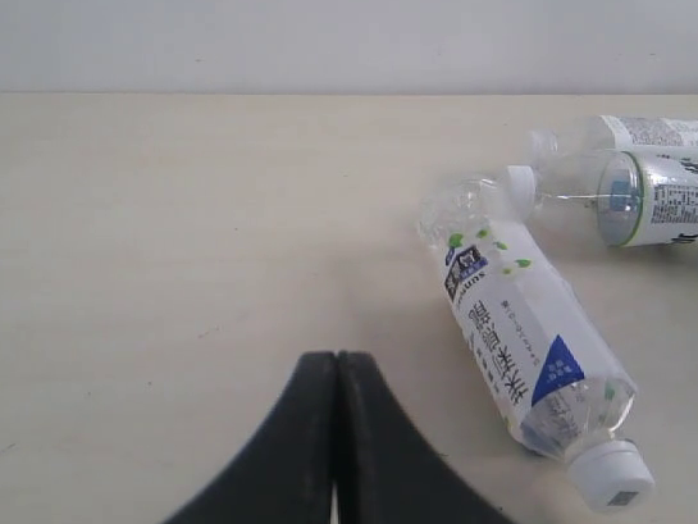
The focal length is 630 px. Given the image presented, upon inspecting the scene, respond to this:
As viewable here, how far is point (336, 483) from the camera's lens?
4.20 inches

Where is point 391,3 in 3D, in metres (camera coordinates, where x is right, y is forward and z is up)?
(0.042, 0.618, 0.257)

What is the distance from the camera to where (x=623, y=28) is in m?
0.681

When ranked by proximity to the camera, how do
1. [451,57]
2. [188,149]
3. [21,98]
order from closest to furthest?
[188,149] → [21,98] → [451,57]

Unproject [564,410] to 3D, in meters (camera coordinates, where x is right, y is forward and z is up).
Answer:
(0.101, 0.305, -0.070)

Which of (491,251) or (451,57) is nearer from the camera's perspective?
(491,251)

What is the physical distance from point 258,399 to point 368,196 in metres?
0.220

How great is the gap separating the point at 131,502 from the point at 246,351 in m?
0.102

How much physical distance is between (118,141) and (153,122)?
4.8 cm

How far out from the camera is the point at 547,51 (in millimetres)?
683

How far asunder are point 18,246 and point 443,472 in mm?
421

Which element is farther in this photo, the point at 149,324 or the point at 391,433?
the point at 149,324

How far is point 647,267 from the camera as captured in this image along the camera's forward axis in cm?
46.3

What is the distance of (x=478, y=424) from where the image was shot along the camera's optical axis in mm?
340

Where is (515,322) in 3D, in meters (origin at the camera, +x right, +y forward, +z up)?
(0.088, 0.337, -0.032)

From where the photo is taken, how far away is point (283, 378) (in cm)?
35.3

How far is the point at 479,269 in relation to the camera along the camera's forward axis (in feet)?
1.223

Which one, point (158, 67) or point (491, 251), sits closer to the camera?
point (491, 251)

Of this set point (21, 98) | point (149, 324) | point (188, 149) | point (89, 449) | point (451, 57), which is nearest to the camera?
point (89, 449)

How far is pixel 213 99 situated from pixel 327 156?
162 mm

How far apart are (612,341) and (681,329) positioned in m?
0.051

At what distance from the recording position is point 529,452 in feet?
1.074

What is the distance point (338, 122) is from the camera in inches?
24.21
